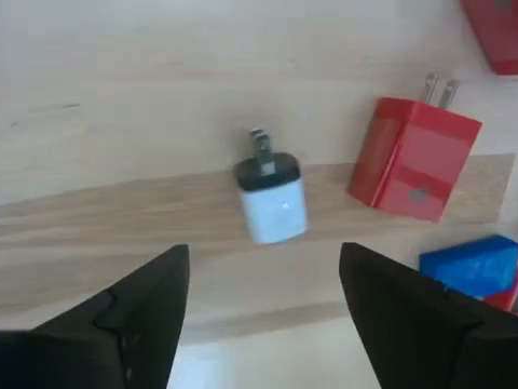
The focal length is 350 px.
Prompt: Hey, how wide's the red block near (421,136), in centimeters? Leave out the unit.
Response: 5.0

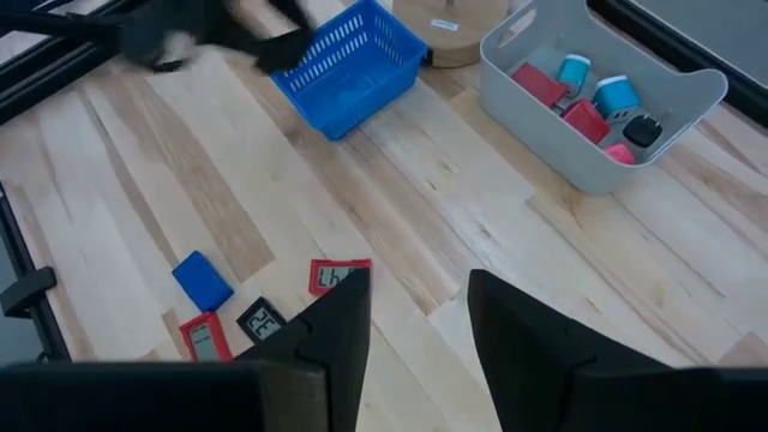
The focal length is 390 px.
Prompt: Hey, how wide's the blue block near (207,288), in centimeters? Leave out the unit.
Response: 3.6

